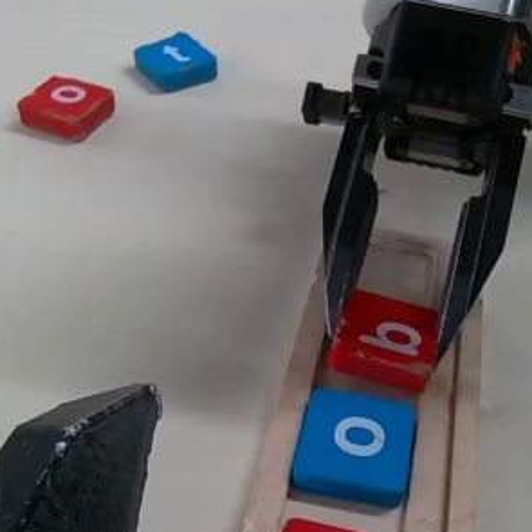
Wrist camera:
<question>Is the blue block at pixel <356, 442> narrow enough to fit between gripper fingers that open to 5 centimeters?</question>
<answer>Yes</answer>
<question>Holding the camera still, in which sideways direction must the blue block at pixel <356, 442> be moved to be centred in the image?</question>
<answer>left</answer>
